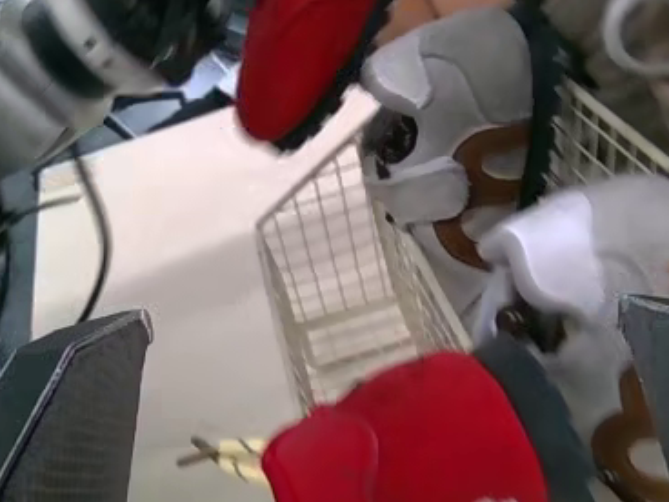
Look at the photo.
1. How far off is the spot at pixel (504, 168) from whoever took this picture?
25.9 centimeters
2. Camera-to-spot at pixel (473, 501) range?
14.9 centimeters
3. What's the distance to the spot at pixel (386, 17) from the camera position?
24.7 centimeters
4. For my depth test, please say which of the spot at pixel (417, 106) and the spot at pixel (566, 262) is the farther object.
The spot at pixel (417, 106)
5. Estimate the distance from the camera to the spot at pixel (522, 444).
15.3 centimeters
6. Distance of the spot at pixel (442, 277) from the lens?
28.5 centimeters
